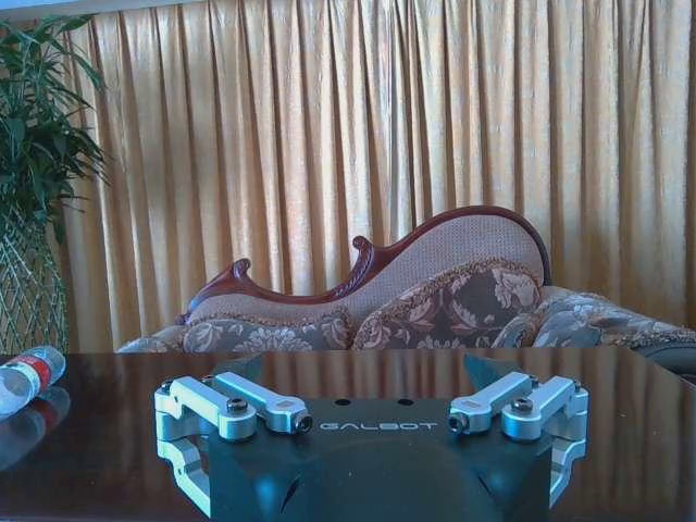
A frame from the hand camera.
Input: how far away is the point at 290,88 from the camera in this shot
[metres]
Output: 2.41 metres.
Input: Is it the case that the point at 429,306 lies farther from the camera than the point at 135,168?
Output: No.
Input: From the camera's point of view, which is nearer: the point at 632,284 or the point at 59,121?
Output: The point at 59,121.
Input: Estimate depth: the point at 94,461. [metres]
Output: 0.43 metres.
